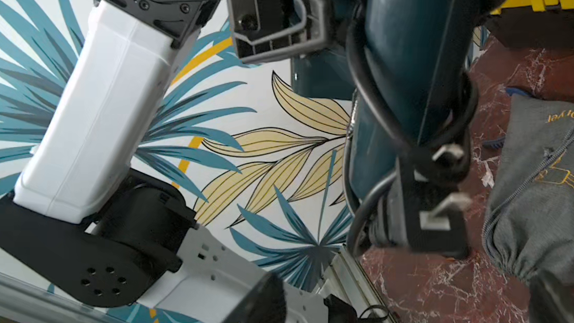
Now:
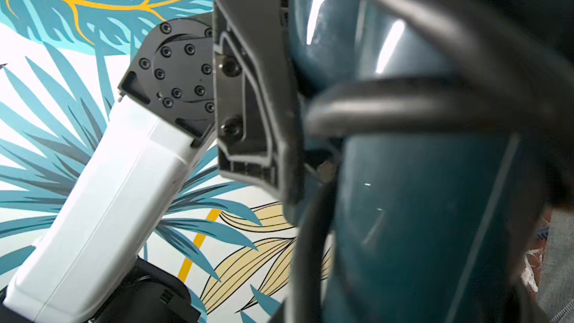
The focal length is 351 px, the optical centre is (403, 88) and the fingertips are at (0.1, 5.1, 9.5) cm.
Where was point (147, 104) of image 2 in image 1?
[124, 8]
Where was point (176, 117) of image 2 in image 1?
[153, 18]
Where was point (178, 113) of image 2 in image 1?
[155, 14]
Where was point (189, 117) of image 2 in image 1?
[166, 18]
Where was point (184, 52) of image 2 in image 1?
out of view
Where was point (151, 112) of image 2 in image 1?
[129, 15]
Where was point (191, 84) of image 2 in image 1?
out of view
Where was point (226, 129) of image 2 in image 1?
[243, 24]
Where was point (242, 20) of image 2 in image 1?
out of view
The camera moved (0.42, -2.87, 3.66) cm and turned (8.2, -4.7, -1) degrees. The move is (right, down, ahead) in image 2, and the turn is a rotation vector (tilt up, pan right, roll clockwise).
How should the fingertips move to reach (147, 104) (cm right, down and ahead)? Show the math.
Same point in image 1: (124, 8)
Lens distortion: small, but non-square pixels can throw off triangulation
Estimated depth: about 21.5 cm
Right of the camera = (x - centre x) * depth / focal length = (147 - 403) * 21.5 / 351 = -15.7 cm
Down from the camera = (y - centre y) * depth / focal length = (104 - 88) * 21.5 / 351 = 1.0 cm
From the fingertips = (right, down, depth) - fingertips = (-15.7, 1.0, 21.5) - (0.1, 5.1, 9.5) = (-15.8, -4.1, 12.0) cm
Between the fingers? no
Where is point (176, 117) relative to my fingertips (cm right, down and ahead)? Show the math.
Same point in image 1: (153, 18)
Lens distortion: small, but non-square pixels can throw off triangulation
Estimated depth: about 21.8 cm
Right of the camera = (x - centre x) * depth / focal length = (176 - 403) * 21.8 / 351 = -14.1 cm
Down from the camera = (y - centre y) * depth / focal length = (117 - 88) * 21.8 / 351 = 1.8 cm
From the fingertips = (right, down, depth) - fingertips = (-14.1, 1.8, 21.8) - (0.1, 5.1, 9.5) = (-14.2, -3.3, 12.3) cm
Between the fingers? no
